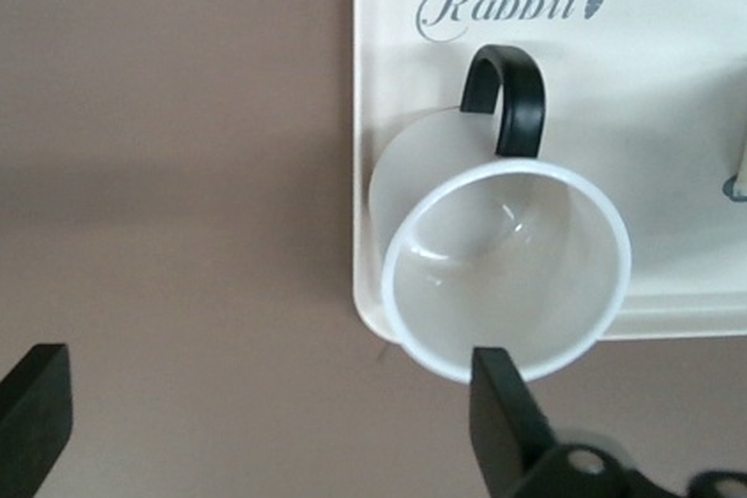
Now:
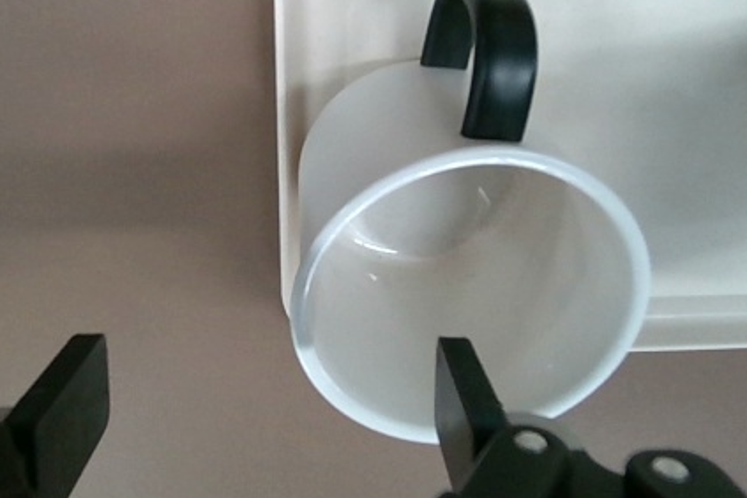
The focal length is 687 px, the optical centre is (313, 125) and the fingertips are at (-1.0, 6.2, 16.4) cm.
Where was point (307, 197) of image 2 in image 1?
[377, 211]
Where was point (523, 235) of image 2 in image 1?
[540, 238]
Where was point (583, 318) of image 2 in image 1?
[585, 294]
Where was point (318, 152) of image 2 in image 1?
[385, 176]
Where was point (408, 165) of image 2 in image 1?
[456, 175]
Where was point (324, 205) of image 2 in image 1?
[392, 215]
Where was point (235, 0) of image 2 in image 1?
[323, 67]
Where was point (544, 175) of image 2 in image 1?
[555, 181]
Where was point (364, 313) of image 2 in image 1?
[422, 301]
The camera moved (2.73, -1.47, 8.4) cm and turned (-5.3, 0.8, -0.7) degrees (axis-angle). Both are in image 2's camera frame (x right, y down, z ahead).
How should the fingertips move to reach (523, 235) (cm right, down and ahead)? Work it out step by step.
Same point in image 1: (540, 238)
Lens distortion: small
Corrected for the turn = (540, 238) rotated by (5.3, -0.8, 0.7) degrees = (526, 176)
Parallax in y = 176 - 235 = -59 px
Pixels from centre = 176 - 125 = 51 px
Depth = (focal length * move down - pixels from centre * move ahead) / parallax = (687 * (-1.47) - 51 * 8.4) / (-59) = (-1009.89 - 428.4) / (-59) = -1438.29 / (-59) = 24.4 cm
Right of the camera = (x - centre x) * depth / focal length = (523 - 313) * 24.4 / 687 = 7.5 cm
Down from the camera = (y - centre y) * depth / focal length = (235 - 125) * 24.4 / 687 = 3.9 cm
From the fingertips = (right, down, depth) - fingertips = (7.5, 3.9, 24.4) - (-1.0, 6.2, 16.4) = (8.5, -2.3, 8.0) cm
Is that point where the fingertips would close? no
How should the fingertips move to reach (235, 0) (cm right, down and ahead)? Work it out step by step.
Same point in image 1: (323, 67)
Lens distortion: small
Corrected for the turn = (323, 67) rotated by (5.3, -0.8, 0.7) degrees = (315, 2)
Parallax in x = 315 - 235 = 80 px
Pixels from centre = 315 - 313 = 2 px
Depth = (focal length * move right - pixels from centre * move ahead) / parallax = (687 * 2.73 - 2 * 8.4) / 80 = (1875.51 - 16.8) / 80 = 1858.71 / 80 = 23.2 cm
Right of the camera = (x - centre x) * depth / focal length = (235 - 313) * 23.2 / 687 = -2.6 cm
Down from the camera = (y - centre y) * depth / focal length = (0 - 125) * 23.2 / 687 = -4.2 cm
From the fingertips = (right, down, depth) - fingertips = (-2.6, -4.2, 23.2) - (-1.0, 6.2, 16.4) = (-1.6, -10.4, 6.8) cm
Is that point where the fingertips would close? no
